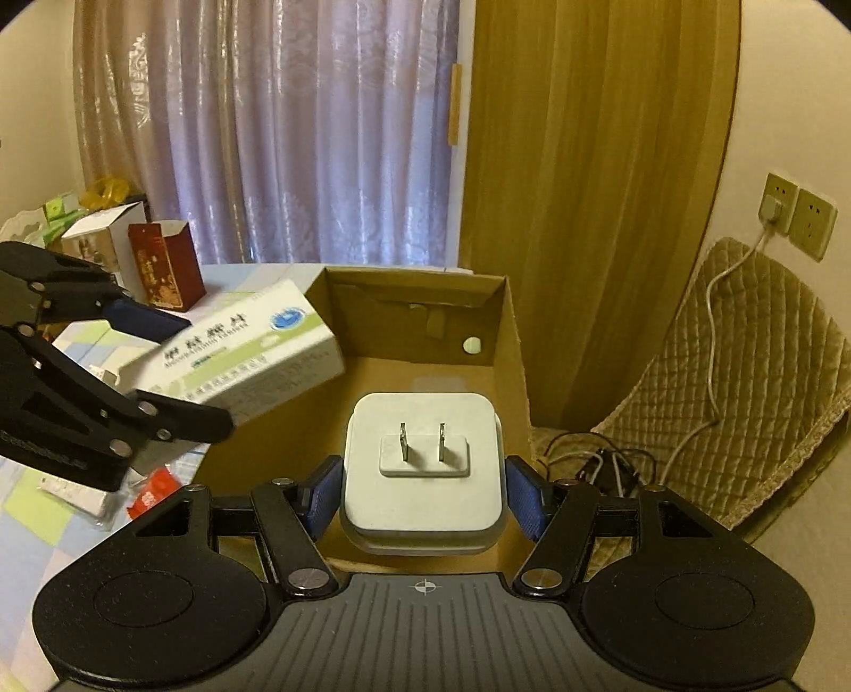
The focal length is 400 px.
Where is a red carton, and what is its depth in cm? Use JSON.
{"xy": [164, 250], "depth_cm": 50.1}
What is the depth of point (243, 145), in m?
1.20
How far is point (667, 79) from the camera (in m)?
0.43
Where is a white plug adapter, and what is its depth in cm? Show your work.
Position in the image: (424, 479)
Edges: (344, 473), (504, 474)
Size in pixels = sqrt((504 - 344)^2 + (474 - 473)^2) = 160 px
True size: about 4.7 cm
Depth = focal length * true size / size in pixels = 400 * 4.7 / 160 = 11.8 cm
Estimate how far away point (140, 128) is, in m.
1.11
